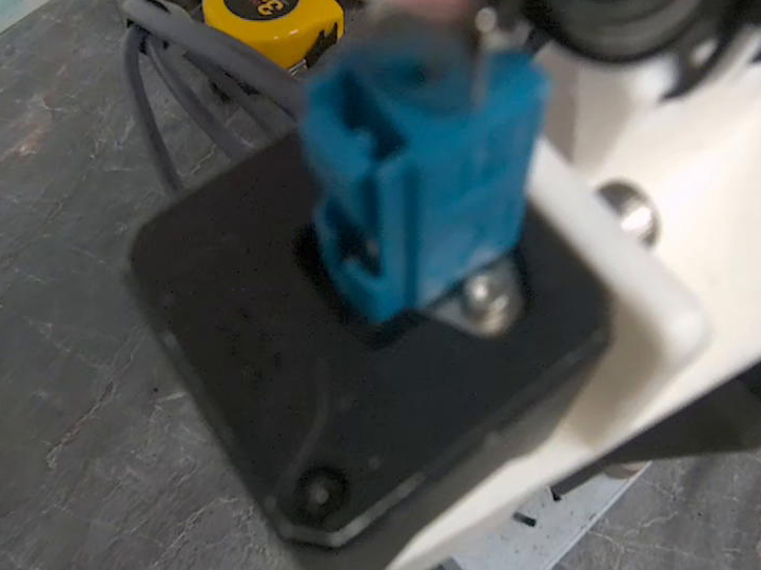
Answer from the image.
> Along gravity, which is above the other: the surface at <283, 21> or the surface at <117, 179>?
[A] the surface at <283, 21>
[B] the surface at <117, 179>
A
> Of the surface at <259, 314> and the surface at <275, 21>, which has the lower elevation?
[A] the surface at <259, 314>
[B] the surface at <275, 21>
B
